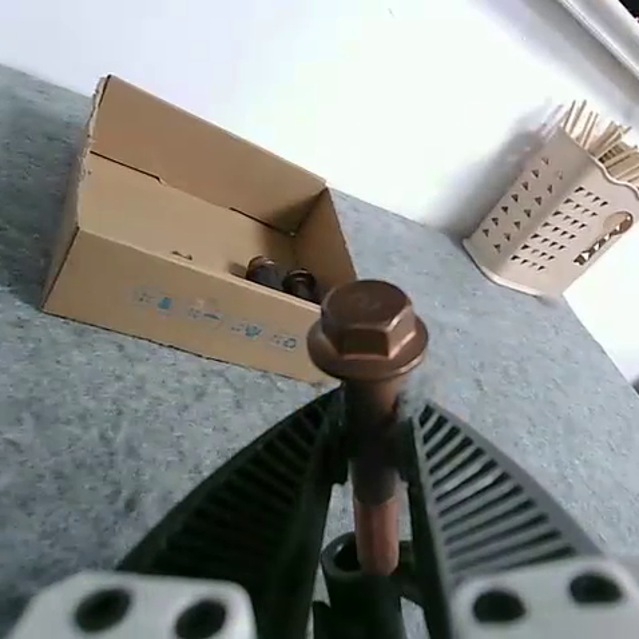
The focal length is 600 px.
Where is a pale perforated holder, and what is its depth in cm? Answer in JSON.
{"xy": [563, 210], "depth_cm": 62.1}
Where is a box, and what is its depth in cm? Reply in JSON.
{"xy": [155, 284], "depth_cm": 26.7}
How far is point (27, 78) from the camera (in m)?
0.397
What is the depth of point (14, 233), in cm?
28.9
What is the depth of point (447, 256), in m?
0.637
